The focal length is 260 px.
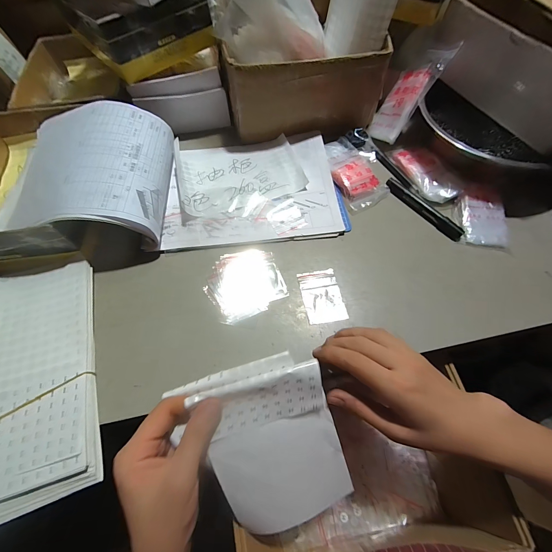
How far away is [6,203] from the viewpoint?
39.0 centimetres

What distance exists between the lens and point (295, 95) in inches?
16.50

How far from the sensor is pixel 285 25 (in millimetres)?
396

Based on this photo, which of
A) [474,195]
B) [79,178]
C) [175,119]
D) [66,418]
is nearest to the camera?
[66,418]

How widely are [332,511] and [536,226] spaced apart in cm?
49.2

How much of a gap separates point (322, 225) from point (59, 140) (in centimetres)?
38.8

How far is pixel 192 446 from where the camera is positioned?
0.712 ft

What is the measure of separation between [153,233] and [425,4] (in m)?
0.55

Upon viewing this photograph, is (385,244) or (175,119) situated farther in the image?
(175,119)

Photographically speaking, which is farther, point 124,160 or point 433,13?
point 433,13

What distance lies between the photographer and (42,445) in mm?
254

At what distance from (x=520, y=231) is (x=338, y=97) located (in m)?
0.34

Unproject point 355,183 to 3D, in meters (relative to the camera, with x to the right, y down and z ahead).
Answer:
(0.122, -0.143, 0.408)

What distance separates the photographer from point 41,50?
529 mm

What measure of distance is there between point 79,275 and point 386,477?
0.49 m

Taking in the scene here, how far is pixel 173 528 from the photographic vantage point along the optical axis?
195 mm

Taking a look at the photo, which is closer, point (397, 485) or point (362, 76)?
point (397, 485)

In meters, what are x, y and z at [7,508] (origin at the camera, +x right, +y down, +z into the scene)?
(-0.244, 0.212, 0.240)

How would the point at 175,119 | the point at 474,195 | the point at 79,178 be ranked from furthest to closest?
the point at 175,119 → the point at 474,195 → the point at 79,178

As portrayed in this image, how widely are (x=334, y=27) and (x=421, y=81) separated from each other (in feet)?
0.59

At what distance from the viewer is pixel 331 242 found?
37.6 centimetres

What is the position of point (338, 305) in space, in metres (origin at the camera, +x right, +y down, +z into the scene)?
(0.077, 0.036, 0.327)

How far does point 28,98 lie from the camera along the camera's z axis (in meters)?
0.47
